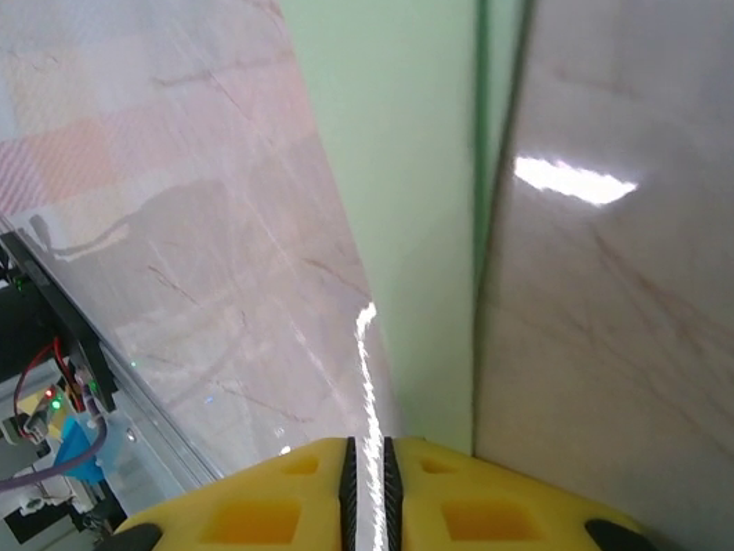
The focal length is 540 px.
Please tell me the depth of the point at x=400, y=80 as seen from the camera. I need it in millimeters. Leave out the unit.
62
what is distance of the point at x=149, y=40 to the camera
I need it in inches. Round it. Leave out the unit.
4
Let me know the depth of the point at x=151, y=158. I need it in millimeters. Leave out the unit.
131
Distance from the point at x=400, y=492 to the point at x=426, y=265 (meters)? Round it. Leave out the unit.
0.03
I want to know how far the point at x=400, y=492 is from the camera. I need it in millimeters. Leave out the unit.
74
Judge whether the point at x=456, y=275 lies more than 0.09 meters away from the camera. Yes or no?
no
